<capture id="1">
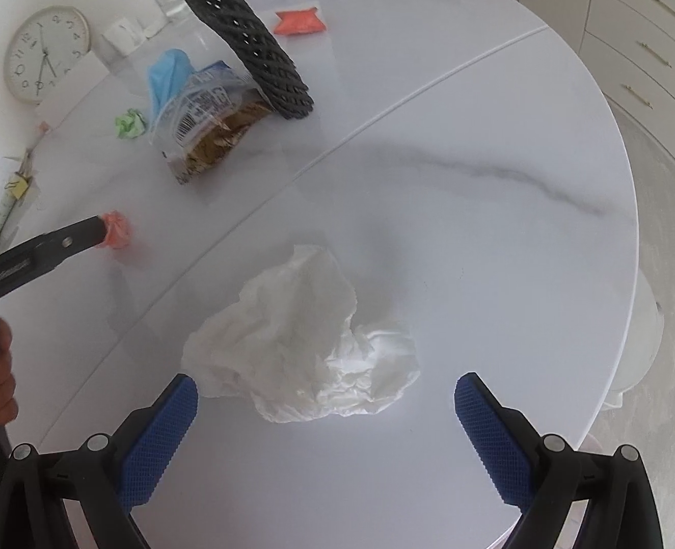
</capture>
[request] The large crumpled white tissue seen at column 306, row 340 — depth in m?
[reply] 0.161 m
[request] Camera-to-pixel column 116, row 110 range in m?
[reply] 0.339 m
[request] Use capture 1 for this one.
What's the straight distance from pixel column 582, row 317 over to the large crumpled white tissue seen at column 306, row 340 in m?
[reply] 0.152 m
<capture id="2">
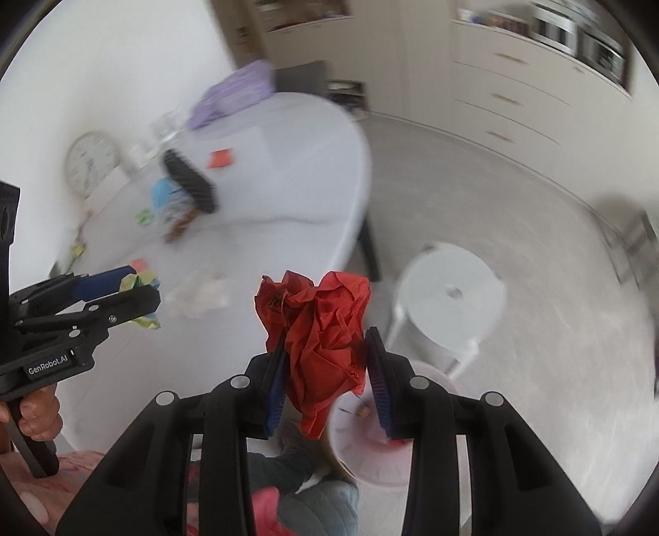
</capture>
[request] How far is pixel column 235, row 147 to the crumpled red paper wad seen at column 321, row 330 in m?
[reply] 0.606 m
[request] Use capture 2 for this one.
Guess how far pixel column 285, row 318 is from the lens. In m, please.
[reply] 0.097 m
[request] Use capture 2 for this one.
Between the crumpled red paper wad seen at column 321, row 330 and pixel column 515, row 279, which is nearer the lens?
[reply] The crumpled red paper wad seen at column 321, row 330
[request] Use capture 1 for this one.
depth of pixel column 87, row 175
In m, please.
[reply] 0.290 m
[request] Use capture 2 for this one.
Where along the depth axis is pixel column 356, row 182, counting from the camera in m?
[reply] 0.378 m
